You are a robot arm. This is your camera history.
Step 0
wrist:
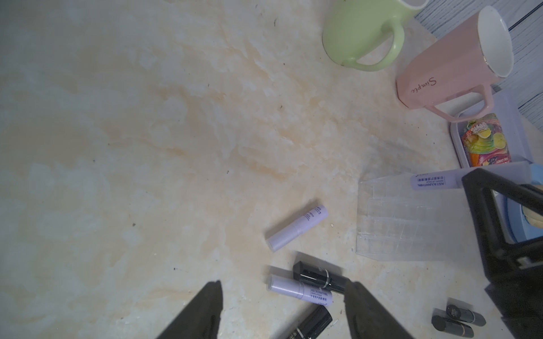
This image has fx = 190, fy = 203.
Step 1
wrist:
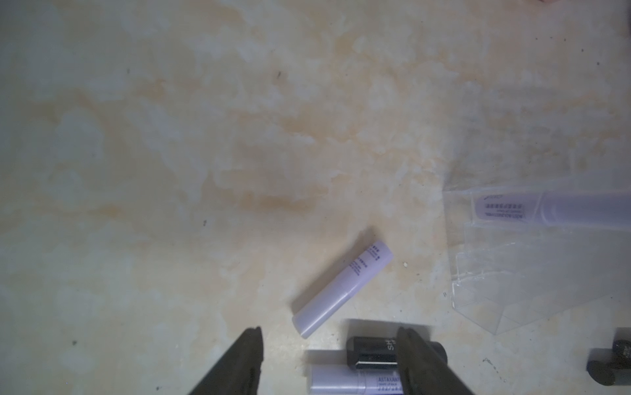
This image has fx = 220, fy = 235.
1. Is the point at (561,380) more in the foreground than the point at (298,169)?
no
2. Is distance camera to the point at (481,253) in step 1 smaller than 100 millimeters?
no
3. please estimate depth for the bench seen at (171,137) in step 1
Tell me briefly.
It's 132 millimeters away.
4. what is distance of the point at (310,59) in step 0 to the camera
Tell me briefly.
Approximately 261 millimeters.
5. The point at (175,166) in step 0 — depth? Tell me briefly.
188 millimeters.
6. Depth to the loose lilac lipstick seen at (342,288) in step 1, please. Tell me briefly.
Its depth is about 148 millimeters.
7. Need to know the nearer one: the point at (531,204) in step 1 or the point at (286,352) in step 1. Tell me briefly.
The nearer one is the point at (531,204) in step 1.
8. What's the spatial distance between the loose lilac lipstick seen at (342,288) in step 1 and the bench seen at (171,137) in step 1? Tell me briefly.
Best guess: 138 millimeters.
